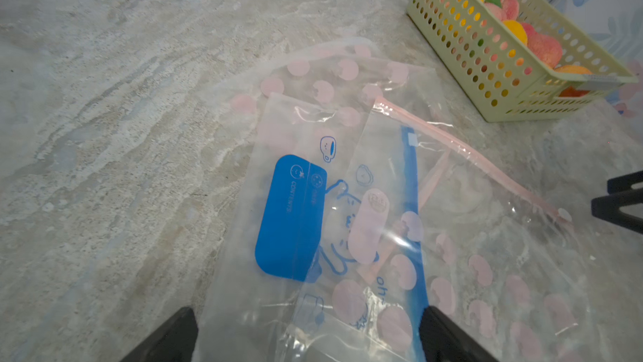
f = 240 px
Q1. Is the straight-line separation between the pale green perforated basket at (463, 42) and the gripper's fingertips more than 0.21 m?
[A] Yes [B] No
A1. [A]

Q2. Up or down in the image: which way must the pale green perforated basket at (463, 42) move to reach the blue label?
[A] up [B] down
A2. [B]

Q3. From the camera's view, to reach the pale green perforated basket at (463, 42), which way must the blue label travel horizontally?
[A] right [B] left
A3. [A]

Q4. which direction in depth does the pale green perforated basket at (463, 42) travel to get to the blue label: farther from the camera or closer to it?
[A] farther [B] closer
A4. [B]

